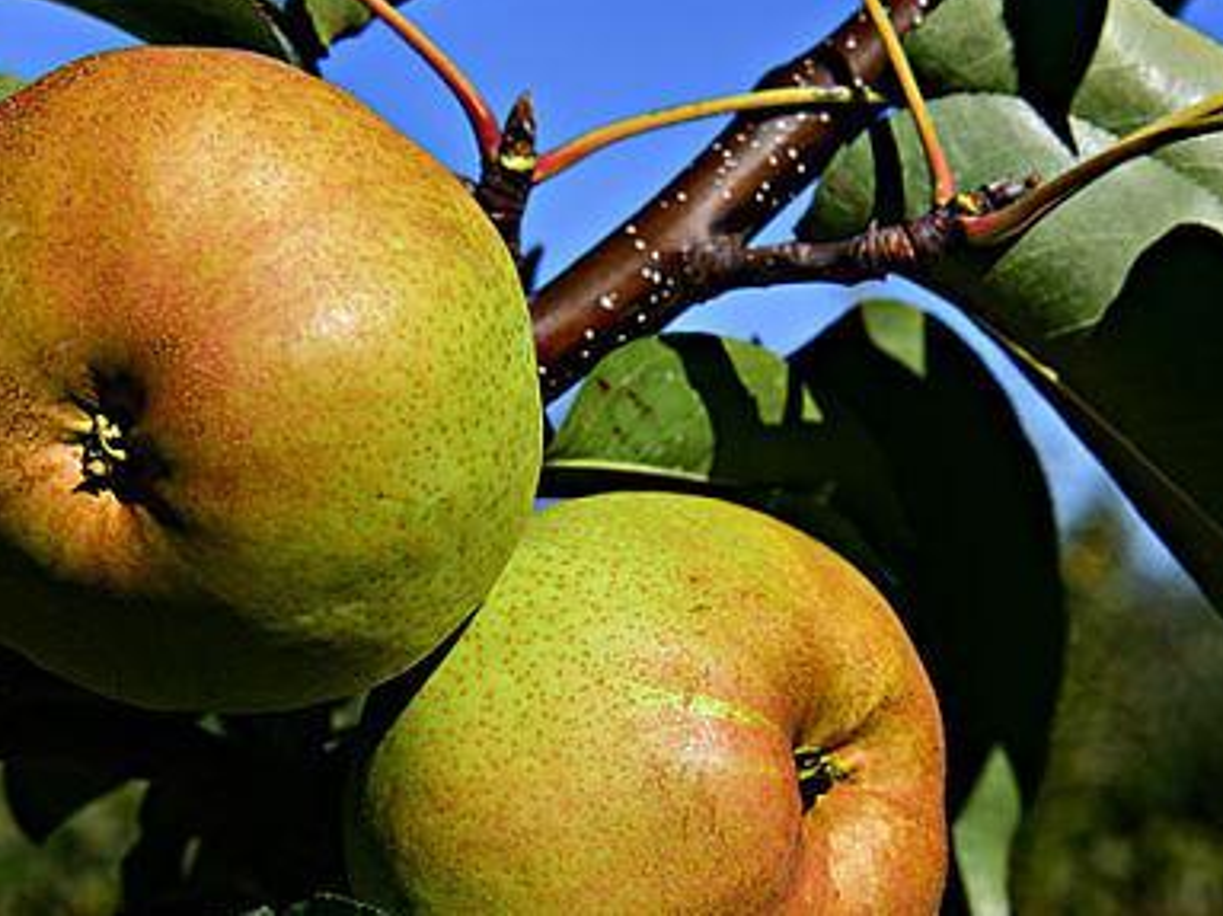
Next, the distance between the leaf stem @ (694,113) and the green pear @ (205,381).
9 centimeters

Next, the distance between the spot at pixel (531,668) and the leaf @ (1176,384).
9 centimeters

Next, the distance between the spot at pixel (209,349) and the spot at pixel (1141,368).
12 centimeters

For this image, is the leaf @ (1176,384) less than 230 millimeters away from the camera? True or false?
false

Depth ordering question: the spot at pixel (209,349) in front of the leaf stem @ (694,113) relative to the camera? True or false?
true

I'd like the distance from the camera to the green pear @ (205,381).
32 centimeters

